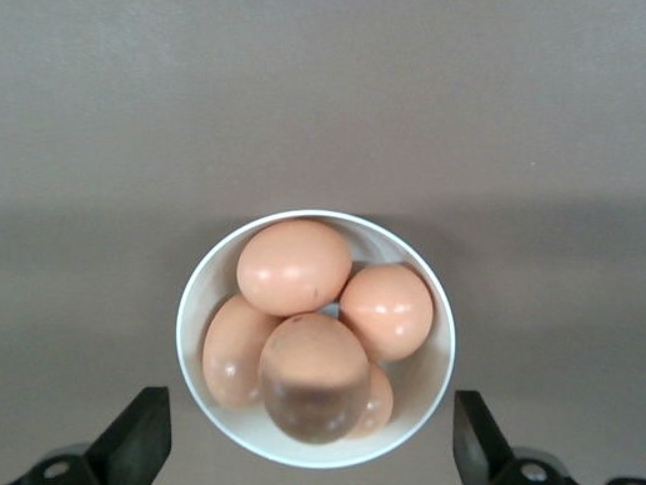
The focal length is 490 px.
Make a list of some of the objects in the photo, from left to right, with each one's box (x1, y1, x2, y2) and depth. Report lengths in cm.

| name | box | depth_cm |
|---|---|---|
| white bowl | [176, 210, 456, 469] | 21.9 |
| brown egg | [201, 295, 282, 409] | 20.5 |
| brown egg | [236, 219, 352, 316] | 19.4 |
| brown egg | [259, 312, 370, 444] | 17.8 |
| brown egg | [340, 264, 434, 361] | 19.9 |
| brown egg | [346, 361, 394, 439] | 21.0 |

